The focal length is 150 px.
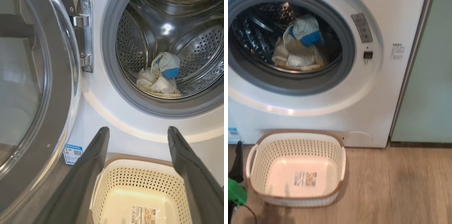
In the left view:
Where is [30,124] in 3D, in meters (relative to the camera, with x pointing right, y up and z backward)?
(-0.130, -0.021, -0.271)

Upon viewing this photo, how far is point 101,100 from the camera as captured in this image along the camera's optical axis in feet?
1.322

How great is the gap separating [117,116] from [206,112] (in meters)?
0.234

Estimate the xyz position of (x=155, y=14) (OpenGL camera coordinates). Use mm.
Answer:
(168, 381, -560)

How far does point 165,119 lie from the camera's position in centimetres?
39.7

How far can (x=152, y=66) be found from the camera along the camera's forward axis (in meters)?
0.480

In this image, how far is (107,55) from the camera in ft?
1.072

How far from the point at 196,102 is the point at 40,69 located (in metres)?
0.347

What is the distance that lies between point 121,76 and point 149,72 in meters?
0.172

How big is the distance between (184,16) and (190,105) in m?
0.411

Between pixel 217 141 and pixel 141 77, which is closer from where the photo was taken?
pixel 217 141

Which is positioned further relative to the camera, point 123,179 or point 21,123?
point 123,179

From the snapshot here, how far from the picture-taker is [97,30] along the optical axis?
0.994 ft

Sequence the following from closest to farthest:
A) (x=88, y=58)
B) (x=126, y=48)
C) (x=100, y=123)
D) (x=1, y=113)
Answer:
(x=1, y=113) < (x=88, y=58) < (x=100, y=123) < (x=126, y=48)

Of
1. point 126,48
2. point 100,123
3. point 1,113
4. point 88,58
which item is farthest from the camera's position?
point 126,48

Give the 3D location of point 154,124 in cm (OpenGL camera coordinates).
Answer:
(11.9, -3.7, -41.5)

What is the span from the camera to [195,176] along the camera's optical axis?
62 mm

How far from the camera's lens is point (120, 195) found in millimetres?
535

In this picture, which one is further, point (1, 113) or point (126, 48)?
point (126, 48)

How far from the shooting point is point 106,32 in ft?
0.987

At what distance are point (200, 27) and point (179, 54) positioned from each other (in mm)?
134

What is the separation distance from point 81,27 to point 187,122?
333mm

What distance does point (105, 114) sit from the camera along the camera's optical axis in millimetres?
417
